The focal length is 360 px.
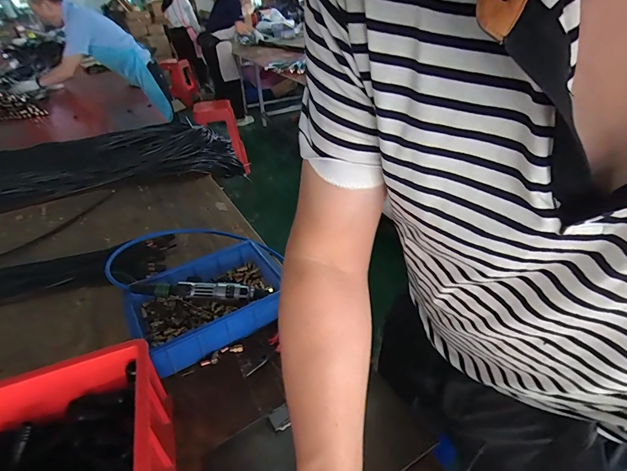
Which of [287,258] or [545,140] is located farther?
[287,258]

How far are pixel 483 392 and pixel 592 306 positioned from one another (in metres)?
0.30

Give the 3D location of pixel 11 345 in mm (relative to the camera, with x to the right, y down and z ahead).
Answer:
(-581, 211, 696)

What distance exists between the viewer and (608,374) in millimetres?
267

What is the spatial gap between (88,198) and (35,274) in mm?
379

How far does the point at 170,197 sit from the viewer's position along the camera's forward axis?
3.813 ft

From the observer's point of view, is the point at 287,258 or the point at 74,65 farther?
the point at 74,65

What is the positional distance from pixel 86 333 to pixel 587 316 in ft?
2.75

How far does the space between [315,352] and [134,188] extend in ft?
3.61

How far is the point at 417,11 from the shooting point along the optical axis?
0.676 feet

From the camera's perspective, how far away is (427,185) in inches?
10.22

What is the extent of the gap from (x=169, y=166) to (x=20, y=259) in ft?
1.75

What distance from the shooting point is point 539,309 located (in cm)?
27.0

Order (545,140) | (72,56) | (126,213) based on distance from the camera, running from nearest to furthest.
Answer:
1. (545,140)
2. (126,213)
3. (72,56)

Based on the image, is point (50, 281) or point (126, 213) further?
point (126, 213)

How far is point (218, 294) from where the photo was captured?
735 mm

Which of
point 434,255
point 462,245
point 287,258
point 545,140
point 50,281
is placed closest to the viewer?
point 545,140

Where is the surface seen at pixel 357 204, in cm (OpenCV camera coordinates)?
(3.9, -2.7, 31.8)

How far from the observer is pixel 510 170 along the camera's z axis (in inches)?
8.73

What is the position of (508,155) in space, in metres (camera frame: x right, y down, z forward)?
(0.117, -0.048, 0.218)

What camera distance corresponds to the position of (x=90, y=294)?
2.730 feet

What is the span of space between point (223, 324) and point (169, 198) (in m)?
0.63

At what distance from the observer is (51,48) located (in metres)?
2.18
